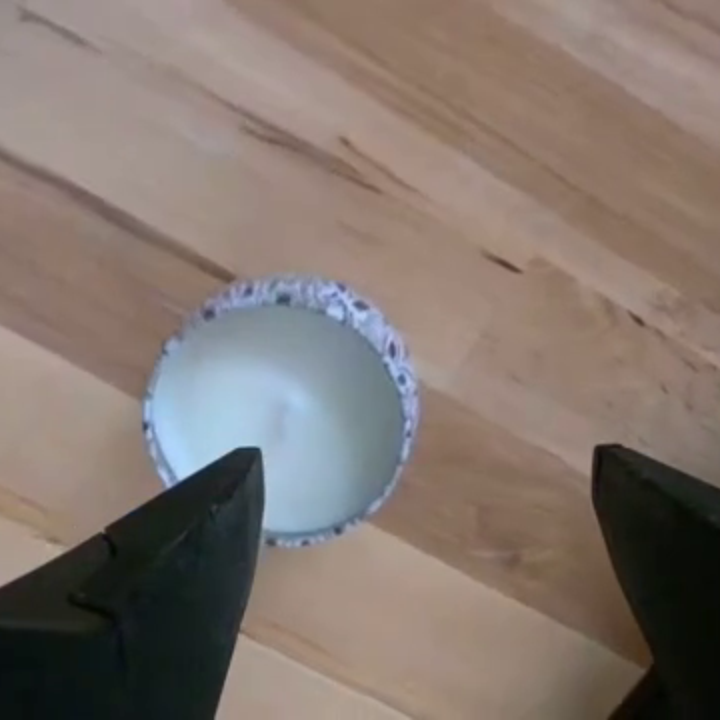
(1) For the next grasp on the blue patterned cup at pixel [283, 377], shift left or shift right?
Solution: left
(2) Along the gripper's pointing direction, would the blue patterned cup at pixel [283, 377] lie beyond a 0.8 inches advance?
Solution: yes
